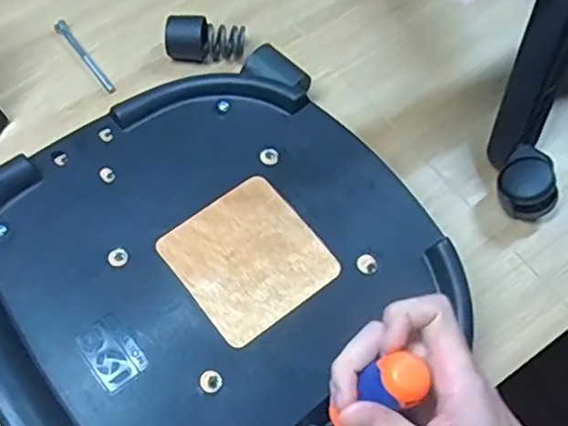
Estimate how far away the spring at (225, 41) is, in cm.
70.8
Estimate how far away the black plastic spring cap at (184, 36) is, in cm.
71.1
